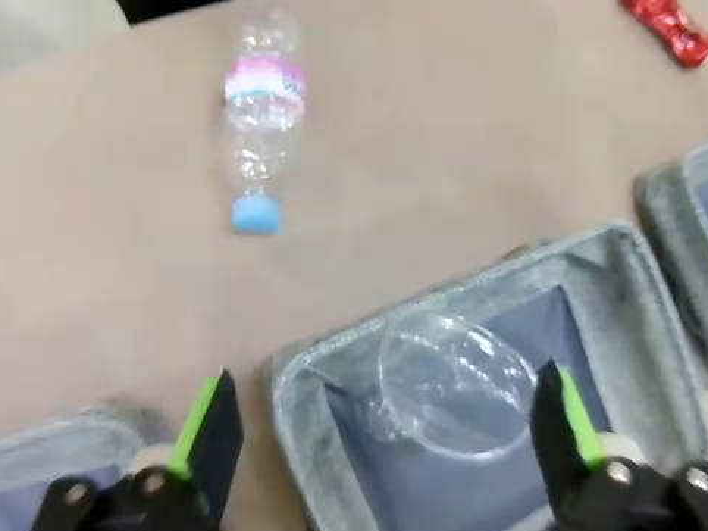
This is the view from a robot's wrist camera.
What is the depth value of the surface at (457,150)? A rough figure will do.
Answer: 42 cm
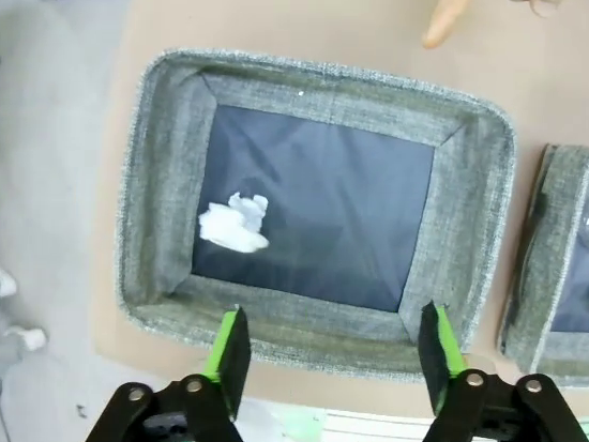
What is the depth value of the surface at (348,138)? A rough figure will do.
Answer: 34 cm
